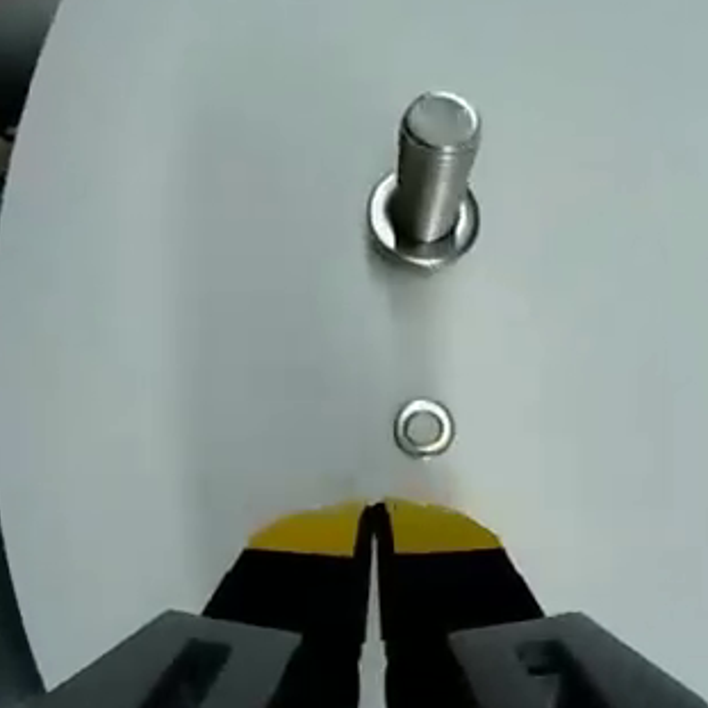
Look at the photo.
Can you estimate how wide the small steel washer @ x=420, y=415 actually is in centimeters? 2 centimeters
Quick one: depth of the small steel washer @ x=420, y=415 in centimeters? 15 centimeters
